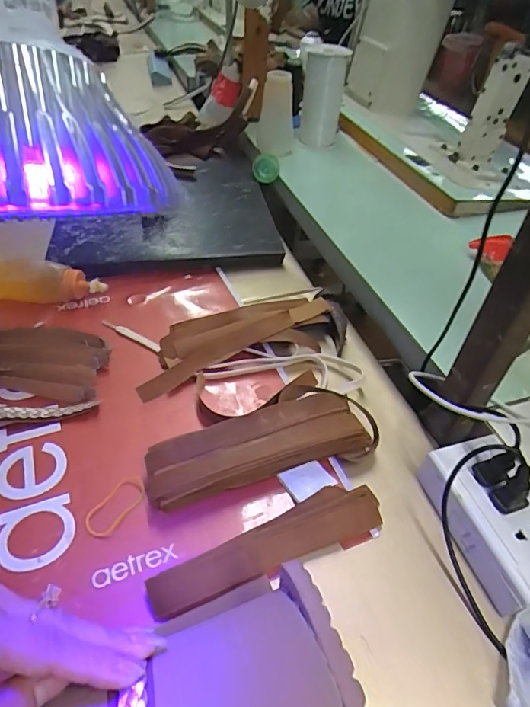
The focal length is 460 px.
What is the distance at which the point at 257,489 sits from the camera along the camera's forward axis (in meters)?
0.388

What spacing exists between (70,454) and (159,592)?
15.4 centimetres

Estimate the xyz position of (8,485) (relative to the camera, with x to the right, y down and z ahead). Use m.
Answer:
(-0.209, 0.108, 0.376)

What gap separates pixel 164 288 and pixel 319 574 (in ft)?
1.267

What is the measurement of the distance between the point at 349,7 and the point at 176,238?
4.322 feet

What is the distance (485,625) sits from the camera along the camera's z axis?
32.3 centimetres

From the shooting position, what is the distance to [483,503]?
0.355m

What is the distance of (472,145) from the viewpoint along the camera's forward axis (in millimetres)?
780

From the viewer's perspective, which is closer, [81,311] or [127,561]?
[127,561]

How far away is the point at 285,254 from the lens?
62.6cm

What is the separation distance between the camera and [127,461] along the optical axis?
400 millimetres

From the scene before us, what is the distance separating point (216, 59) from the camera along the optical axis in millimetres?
1085

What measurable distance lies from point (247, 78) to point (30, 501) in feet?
2.683

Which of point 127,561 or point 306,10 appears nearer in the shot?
point 127,561

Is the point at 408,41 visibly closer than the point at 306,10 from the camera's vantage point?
Yes

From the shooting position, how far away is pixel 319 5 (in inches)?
60.00

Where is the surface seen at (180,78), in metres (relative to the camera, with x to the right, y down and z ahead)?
(-0.223, -0.722, 1.208)

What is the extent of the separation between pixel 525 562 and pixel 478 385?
0.427 feet

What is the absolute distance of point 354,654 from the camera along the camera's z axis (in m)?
0.308

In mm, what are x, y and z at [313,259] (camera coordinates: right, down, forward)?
(182, -353, 1731)

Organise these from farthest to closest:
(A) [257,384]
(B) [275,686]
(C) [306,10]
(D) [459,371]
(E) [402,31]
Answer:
(C) [306,10], (E) [402,31], (A) [257,384], (D) [459,371], (B) [275,686]

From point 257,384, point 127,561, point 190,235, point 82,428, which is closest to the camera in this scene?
point 127,561

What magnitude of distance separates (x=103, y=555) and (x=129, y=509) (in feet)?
0.125
